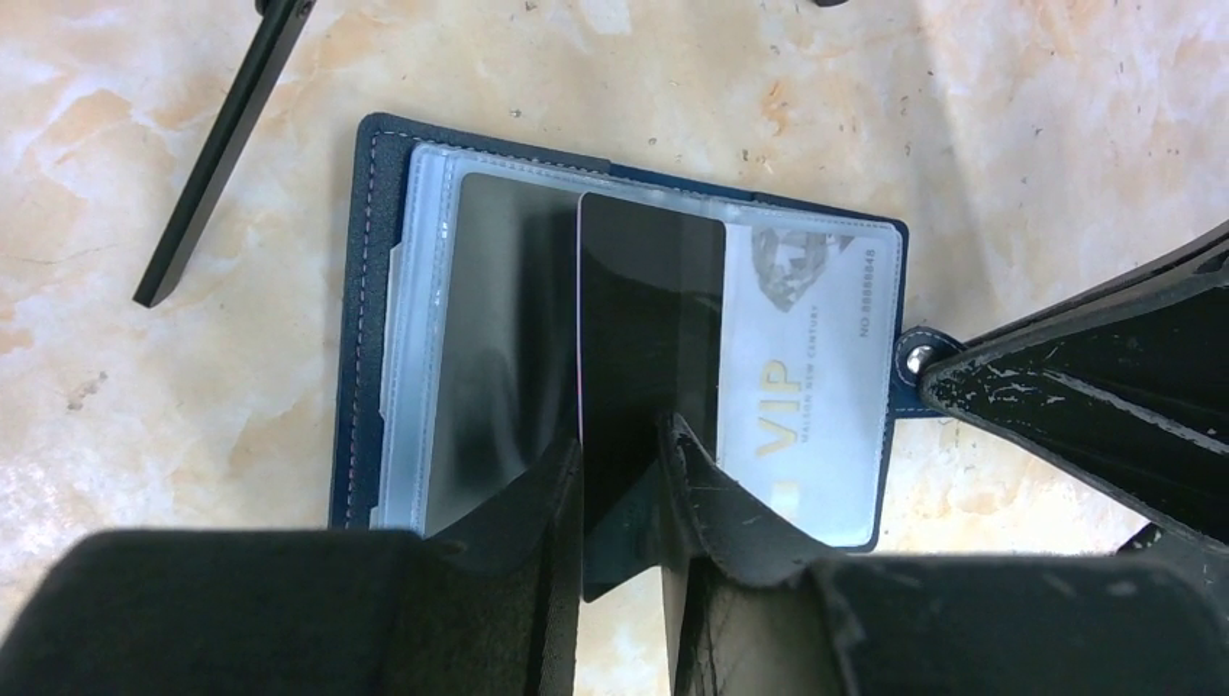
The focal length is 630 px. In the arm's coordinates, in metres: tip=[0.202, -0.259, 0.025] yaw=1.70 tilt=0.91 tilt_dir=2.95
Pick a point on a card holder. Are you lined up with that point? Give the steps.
Card holder: pixel (463, 312)
Spot straight below the gripper: (624, 429)
Offset right in the picture ~ -0.038 m
Offset up in the picture ~ 0.027 m
Picture right, in the arm's axes = (cos(yaw), sin(yaw)) = (cos(1.70), sin(1.70)) = (-0.129, 0.992)
Picture up, in the arm's axes = (-sin(yaw), cos(yaw)) = (-0.992, -0.129)
Move = offset right * picture right + offset up * picture up = -0.038 * (-0.129, 0.992) + 0.027 * (-0.992, -0.129) = (-0.022, -0.041) m
Target = tip + move = (0.202, -0.259) + (-0.022, -0.041) = (0.180, -0.300) m
Length of the move = sqrt((-0.022)**2 + (-0.041)**2) = 0.047 m
Lined up (within 0.02 m)? 0.047 >= 0.02, so no
